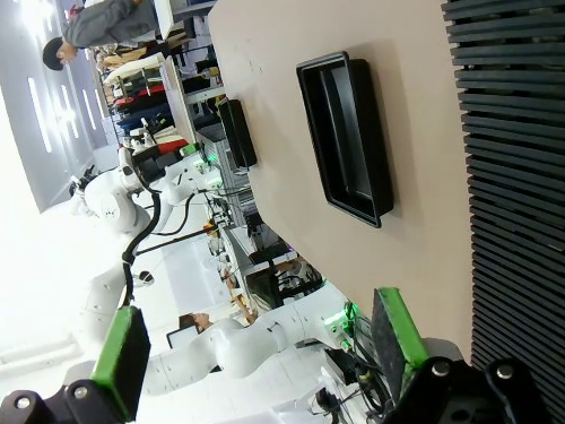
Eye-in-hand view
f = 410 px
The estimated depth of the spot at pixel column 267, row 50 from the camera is 66.3 cm.
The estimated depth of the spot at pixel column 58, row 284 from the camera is 378.1 cm.
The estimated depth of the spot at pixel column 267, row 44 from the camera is 65.2 cm.
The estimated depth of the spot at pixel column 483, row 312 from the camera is 31.4 cm.
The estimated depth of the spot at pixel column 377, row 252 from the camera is 52.8 cm.
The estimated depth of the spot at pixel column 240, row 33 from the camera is 77.4 cm.
